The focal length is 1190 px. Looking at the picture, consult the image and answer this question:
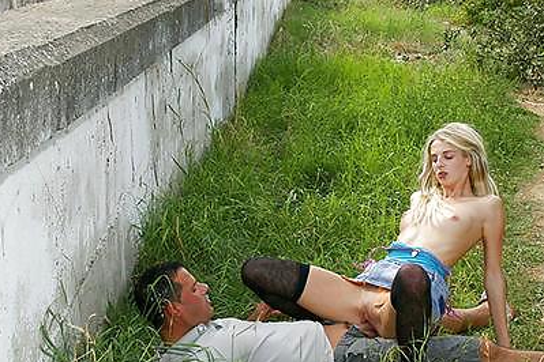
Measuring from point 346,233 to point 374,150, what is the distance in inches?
57.1

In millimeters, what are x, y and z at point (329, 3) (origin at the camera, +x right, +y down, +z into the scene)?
(1023, -3177, 21104)

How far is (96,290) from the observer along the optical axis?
4005 mm

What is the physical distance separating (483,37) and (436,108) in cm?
671

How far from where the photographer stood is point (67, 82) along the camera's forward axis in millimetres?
3419

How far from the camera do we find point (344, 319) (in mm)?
4497

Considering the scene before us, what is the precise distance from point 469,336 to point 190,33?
2449 millimetres

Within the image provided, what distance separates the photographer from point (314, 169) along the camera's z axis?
680 cm

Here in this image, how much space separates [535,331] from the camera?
5.17 meters

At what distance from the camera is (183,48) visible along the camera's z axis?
5977mm

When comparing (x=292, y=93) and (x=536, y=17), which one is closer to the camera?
(x=292, y=93)

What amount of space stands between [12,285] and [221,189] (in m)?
2.89

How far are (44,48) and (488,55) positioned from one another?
10.6 m

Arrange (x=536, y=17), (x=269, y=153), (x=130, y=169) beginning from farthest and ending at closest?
1. (x=536, y=17)
2. (x=269, y=153)
3. (x=130, y=169)

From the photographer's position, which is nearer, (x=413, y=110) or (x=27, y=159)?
(x=27, y=159)

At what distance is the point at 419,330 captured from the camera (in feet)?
13.9

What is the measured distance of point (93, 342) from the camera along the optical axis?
11.8 ft

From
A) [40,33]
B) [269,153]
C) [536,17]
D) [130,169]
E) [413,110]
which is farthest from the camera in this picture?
[536,17]

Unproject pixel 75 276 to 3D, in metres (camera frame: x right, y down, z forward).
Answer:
(-0.61, 0.30, 3.70)

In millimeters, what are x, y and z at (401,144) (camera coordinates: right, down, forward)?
(826, -230, 7574)

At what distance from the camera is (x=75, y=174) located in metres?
3.68

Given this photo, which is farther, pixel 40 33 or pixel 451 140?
pixel 451 140

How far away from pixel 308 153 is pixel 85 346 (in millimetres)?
3509
